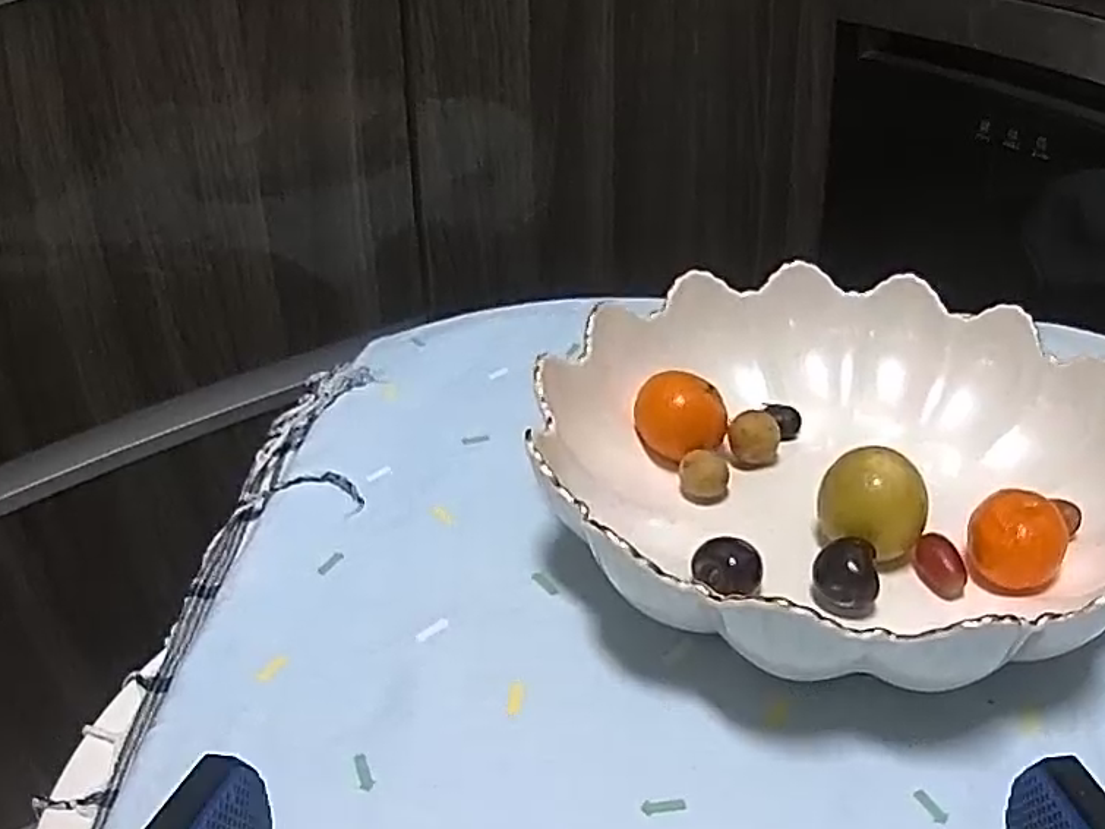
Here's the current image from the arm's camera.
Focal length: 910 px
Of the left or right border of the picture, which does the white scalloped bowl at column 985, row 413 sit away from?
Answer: left
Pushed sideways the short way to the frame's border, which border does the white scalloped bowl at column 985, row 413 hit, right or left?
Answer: right
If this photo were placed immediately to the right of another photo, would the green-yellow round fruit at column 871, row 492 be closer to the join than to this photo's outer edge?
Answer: no
